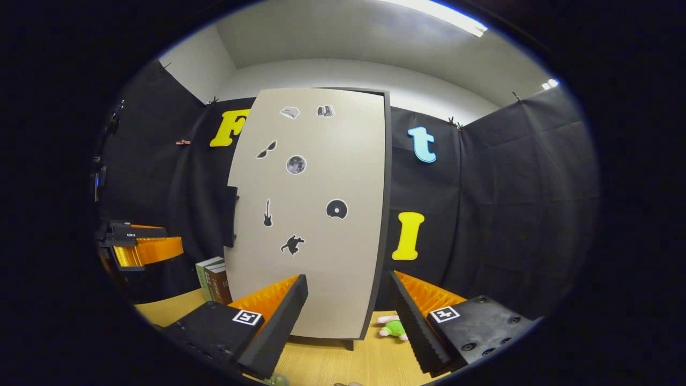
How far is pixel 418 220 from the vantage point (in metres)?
0.83

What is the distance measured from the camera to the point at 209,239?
0.64m

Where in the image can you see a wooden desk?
(343, 365)

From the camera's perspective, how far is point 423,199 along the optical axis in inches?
33.28

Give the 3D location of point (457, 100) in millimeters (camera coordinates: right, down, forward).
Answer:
(980, -945, 1009)

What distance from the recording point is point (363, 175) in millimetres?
332

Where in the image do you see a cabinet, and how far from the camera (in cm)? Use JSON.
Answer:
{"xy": [316, 215], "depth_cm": 31.3}

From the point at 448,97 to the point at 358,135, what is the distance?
1.33 metres

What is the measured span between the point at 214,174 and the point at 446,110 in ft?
5.23

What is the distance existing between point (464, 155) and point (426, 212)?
51.8 cm

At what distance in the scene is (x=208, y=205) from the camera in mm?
665

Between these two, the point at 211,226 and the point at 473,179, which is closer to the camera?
the point at 211,226

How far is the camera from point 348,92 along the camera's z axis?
0.35 meters

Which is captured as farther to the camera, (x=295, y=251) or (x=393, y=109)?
(x=393, y=109)

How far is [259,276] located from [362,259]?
0.21 m

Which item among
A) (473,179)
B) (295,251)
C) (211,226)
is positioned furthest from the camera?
(473,179)

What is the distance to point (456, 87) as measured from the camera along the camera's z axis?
104.2 cm

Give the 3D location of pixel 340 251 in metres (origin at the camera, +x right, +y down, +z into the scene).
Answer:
(-0.008, 0.115, 0.309)

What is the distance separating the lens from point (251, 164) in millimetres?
310
